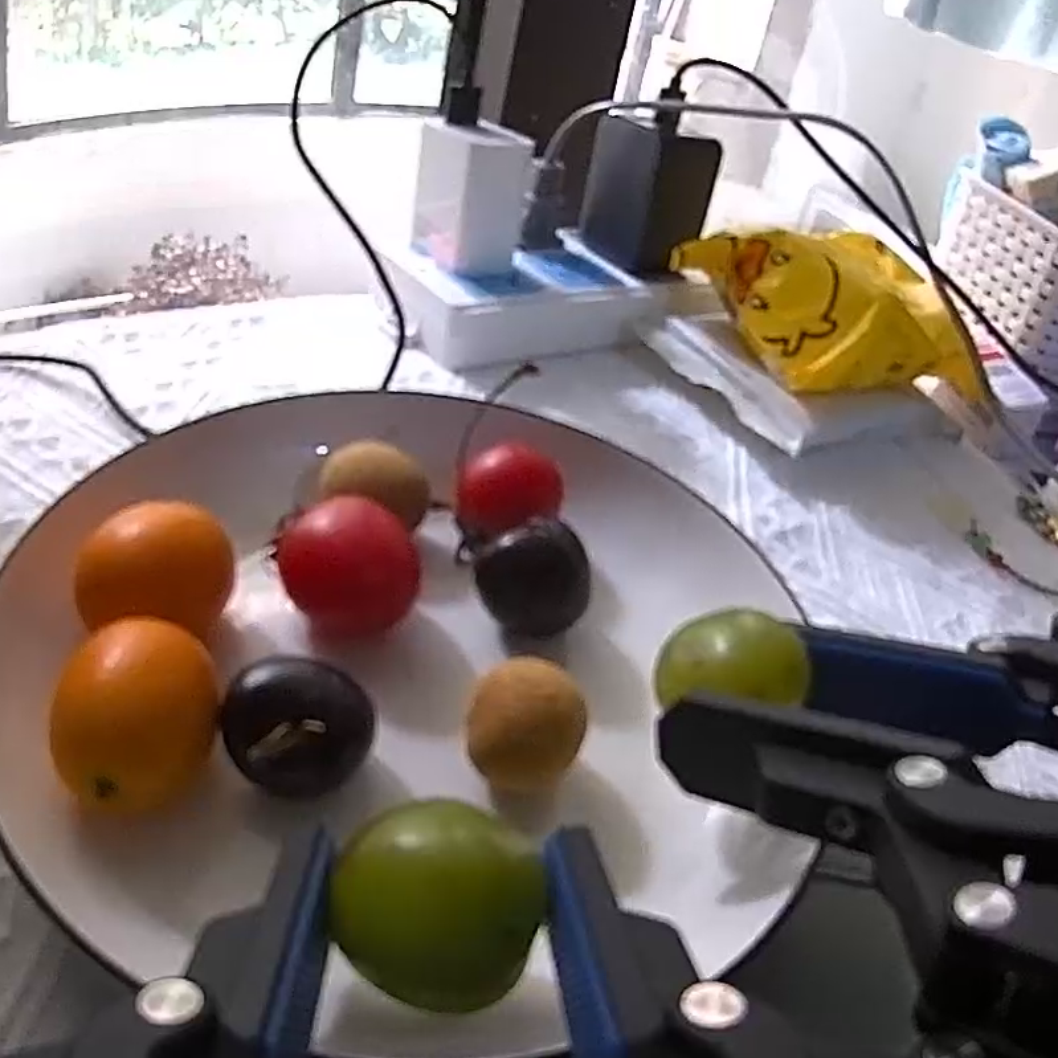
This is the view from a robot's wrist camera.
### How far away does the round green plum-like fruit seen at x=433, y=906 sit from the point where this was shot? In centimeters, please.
Roughly 10.0 cm.

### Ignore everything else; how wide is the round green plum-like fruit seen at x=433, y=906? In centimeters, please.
roughly 3.0 cm

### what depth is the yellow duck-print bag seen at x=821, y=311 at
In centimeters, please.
25.8 cm.

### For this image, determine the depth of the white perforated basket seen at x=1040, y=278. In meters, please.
It's 0.279 m away.

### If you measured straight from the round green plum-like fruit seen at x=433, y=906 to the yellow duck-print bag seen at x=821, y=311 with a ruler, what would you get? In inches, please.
It comes to 10.5 in.

